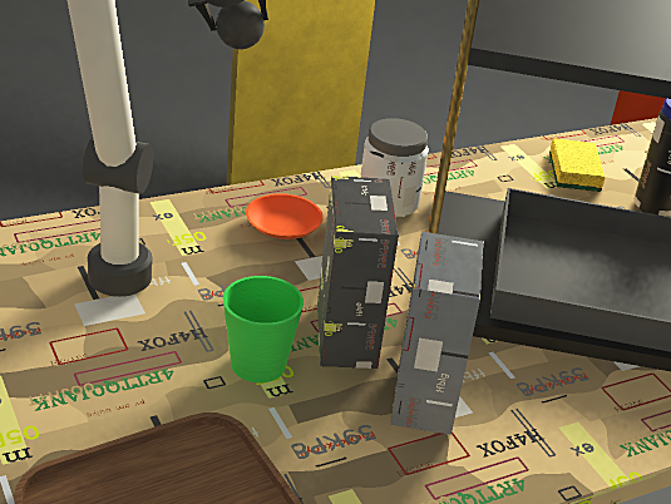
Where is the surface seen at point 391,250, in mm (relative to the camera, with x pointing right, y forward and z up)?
(54, 1078, 2)

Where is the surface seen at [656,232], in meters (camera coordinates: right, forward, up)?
(0.394, 1.374, 0.024)

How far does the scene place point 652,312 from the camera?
1256 mm

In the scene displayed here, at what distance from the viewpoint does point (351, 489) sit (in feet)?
3.354

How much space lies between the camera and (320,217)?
53.31 inches

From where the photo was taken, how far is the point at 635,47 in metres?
1.082

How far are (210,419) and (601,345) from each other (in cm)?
42.9

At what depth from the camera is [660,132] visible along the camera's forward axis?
4.621 ft

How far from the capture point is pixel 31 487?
98.7 centimetres

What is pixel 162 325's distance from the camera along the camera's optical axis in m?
1.188

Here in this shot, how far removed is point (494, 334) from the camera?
1216 millimetres

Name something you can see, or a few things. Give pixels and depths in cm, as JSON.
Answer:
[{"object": "box", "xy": [438, 332], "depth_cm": 102.5}, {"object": "bowl", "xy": [284, 216], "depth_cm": 137.4}, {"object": "jar", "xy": [670, 157], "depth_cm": 141.1}]
